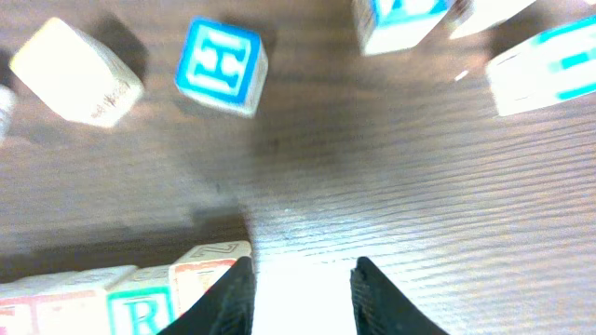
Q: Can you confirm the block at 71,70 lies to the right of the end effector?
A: no
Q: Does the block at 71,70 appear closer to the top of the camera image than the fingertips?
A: yes
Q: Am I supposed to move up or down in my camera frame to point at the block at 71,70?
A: up
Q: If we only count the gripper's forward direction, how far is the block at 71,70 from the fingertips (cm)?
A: 6.2 cm
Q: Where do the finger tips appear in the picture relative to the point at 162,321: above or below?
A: above
